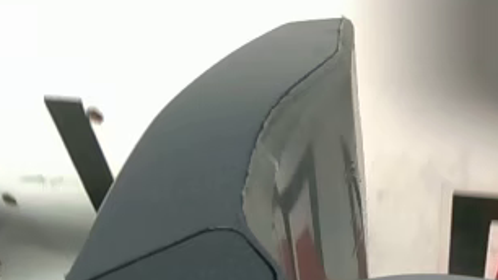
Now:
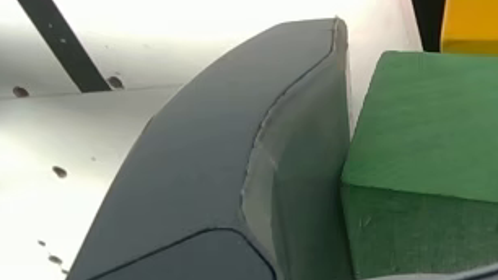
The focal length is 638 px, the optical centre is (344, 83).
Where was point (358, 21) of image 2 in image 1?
out of view
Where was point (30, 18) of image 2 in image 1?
hidden
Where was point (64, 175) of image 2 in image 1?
out of view
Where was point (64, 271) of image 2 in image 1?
out of view
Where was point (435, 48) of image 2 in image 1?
out of view
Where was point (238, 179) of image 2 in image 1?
on the gripper
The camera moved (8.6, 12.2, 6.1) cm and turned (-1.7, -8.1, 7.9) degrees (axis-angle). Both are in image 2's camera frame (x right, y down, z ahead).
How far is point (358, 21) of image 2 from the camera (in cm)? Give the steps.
Match in image 1: out of view, so can't triangulate
Depth ≈ 27.5 cm
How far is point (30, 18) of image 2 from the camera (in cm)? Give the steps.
Match in image 1: hidden, so can't triangulate
Depth ≈ 31.4 cm
